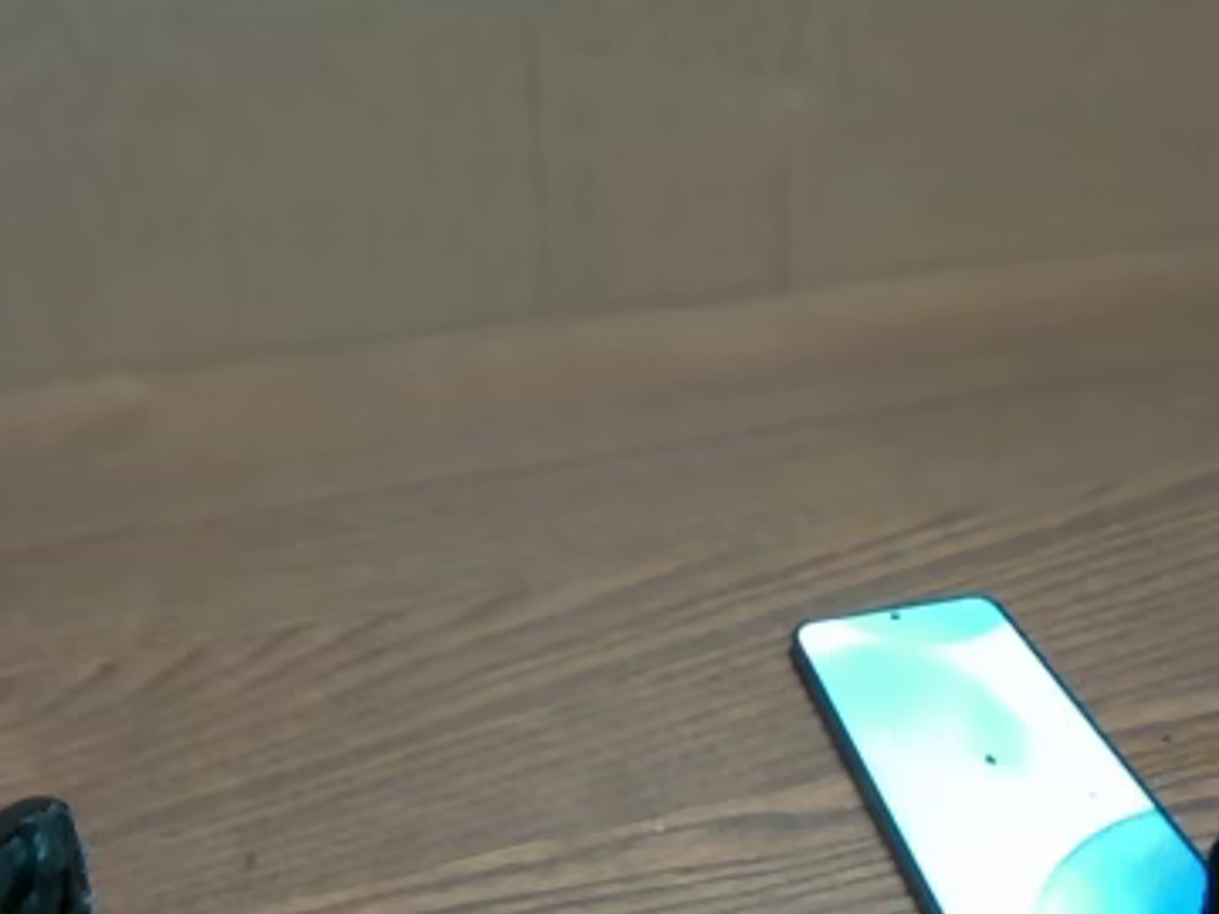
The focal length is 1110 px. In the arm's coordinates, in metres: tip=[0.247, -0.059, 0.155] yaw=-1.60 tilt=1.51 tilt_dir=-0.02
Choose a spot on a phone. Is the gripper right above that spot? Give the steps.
Phone: pixel (1051, 861)
Where the gripper would land: below the picture
Error right in the picture ≈ 0.112 m
Error up in the picture ≈ 0.134 m
Picture right, in the arm's axes = (cos(yaw), sin(yaw)) = (cos(-1.60), sin(-1.60)) = (-0.029, -1.000)
Picture up, in the arm's axes = (-sin(yaw), cos(yaw)) = (1.000, -0.029)
Move = error right · picture right + error up · picture up = 0.112 · (-0.029, -1.000) + 0.134 · (1.000, -0.029) = (0.131, -0.116) m
Goal = tip + move = (0.247, -0.059) + (0.131, -0.116) = (0.378, -0.175) m
Distance to move = √(0.131² + (-0.116)²) = 0.175 m
Lined up (within 0.02 m)? 0.175 ≥ 0.02, so no
